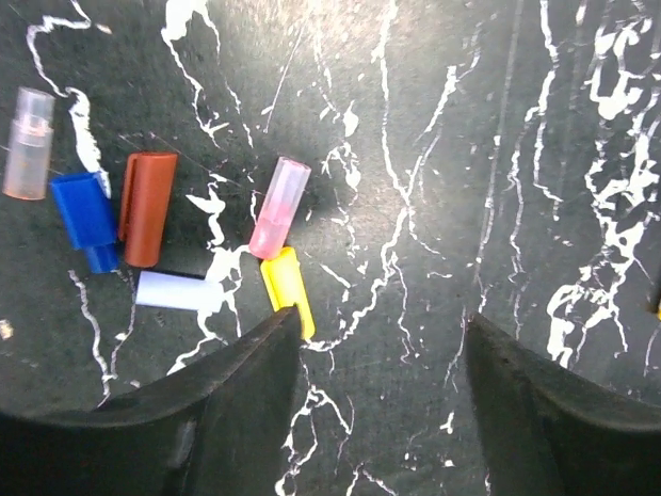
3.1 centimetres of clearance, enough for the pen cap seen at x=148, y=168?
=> yep
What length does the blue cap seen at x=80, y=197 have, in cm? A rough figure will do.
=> 3 centimetres
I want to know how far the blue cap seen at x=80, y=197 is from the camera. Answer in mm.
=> 147 millimetres
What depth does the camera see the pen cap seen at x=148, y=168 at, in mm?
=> 151 millimetres
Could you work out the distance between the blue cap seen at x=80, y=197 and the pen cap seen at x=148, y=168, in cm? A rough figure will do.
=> 2 centimetres
